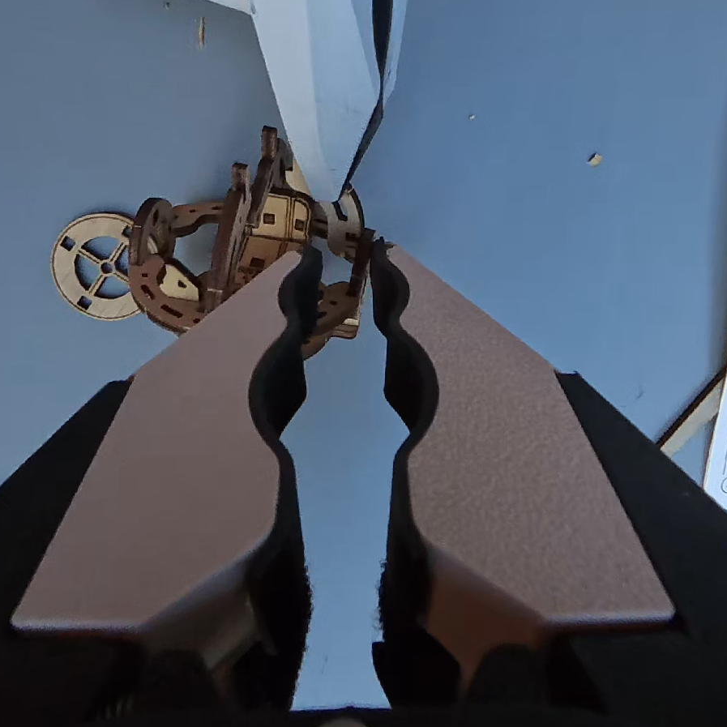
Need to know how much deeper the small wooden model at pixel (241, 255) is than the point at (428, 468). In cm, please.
6.7
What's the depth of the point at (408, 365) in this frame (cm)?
10.1
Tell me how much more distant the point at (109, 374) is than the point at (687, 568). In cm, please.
11.8
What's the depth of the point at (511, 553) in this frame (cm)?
7.3
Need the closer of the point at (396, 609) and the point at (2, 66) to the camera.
point at (2, 66)
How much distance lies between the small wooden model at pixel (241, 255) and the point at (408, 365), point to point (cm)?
6.5
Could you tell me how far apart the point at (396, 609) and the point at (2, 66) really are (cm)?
19.5
